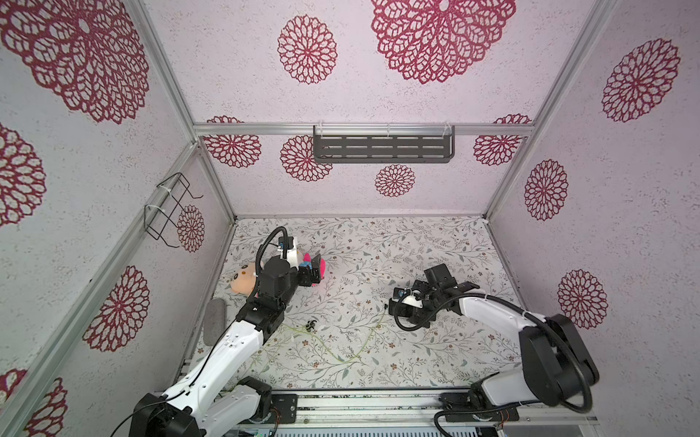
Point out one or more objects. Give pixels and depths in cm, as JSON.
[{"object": "green wired earphones", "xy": [310, 326], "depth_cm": 89.9}]
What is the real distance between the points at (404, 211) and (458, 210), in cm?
25.5
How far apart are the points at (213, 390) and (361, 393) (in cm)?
46.2
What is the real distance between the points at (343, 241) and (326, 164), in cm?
32.3
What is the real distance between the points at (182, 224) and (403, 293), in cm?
76.8
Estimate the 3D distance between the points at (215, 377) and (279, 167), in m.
0.824
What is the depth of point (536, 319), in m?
0.479
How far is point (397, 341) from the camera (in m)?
0.879
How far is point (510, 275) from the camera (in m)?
1.088
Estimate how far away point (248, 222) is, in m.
1.216
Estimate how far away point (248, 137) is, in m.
0.986
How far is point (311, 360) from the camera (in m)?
0.841
